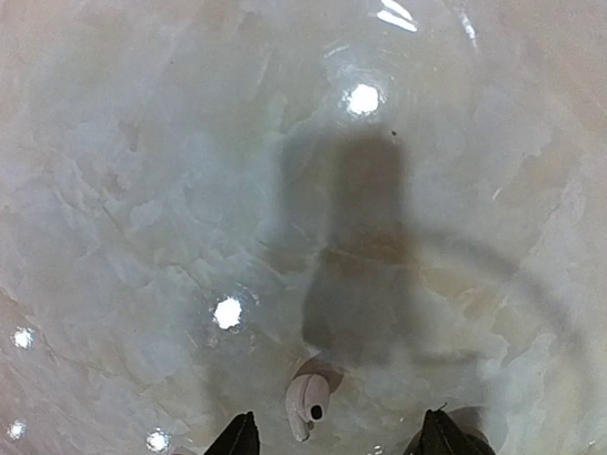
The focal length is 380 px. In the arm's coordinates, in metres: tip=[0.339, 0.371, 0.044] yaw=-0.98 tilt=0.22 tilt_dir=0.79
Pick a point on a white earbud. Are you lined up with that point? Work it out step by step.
White earbud: at (307, 393)
Going straight down, the gripper lands at: (343, 368)
Error right in the image ≈ -0.013 m
Error up in the image ≈ -0.009 m
Image right, in the arm's axes = (cos(yaw), sin(yaw)) = (cos(-0.98), sin(-0.98)) = (0.557, -0.830)
Image up, in the arm's axes = (-sin(yaw), cos(yaw)) = (0.830, 0.557)
Move = error right × image right + error up × image up = -0.013 × (0.557, -0.830) + (-0.009) × (0.830, 0.557) = (-0.015, 0.006) m
Goal = tip + move = (0.339, 0.371) + (-0.015, 0.006) = (0.324, 0.377) m
Length of the move = √((-0.015)² + 0.006²) = 0.016 m
Lined up (within 0.02 m)? 0.016 < 0.02, so yes
